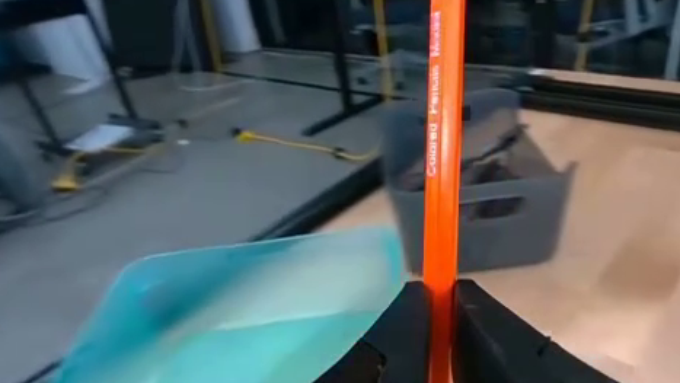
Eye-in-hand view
In this image, is pixel (2, 198) over 480 cm away from the camera?
=> no
How much farther into the scene does pixel (165, 201) lie than pixel (607, 171)?
=> Estimated 213 cm.
How far off is pixel (583, 286) from whoever took this picture?
=> About 33 cm from the camera.
Estimate how far from the lens pixel (591, 3) is.
=> It's roughly 210 cm from the lens.
Tell me the distance from the camera to pixel (353, 80).
=> Maybe 391 cm.
How far is pixel (211, 45) from me, looking through this camera?
=> About 472 cm from the camera.
Roughly how far is pixel (211, 45) from pixel (2, 198) in the actual scene?
=> Around 245 cm, point to point.
